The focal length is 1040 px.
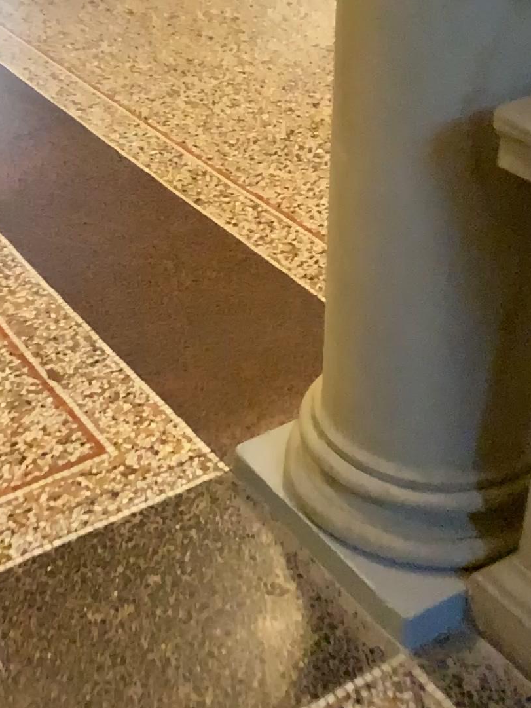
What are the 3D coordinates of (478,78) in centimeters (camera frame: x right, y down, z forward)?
(27, -34, 133)

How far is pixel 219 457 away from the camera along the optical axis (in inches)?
82.5

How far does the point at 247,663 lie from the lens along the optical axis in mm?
1689

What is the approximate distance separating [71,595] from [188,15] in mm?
3271

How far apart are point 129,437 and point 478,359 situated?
838 mm

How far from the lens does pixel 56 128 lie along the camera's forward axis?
3.53 metres

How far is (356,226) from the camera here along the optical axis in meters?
1.53

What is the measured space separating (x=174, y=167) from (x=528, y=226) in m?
1.91

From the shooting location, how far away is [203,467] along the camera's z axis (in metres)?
2.07

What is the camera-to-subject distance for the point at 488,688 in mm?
1649

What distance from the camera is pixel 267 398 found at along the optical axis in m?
2.26

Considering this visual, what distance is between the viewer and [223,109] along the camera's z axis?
3.63 m

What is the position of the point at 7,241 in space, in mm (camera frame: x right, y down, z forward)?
(-717, -313, 2870)

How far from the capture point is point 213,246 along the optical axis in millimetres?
2830

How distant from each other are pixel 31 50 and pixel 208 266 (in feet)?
6.40

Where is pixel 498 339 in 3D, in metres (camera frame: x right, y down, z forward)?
(0.35, -0.02, 1.60)
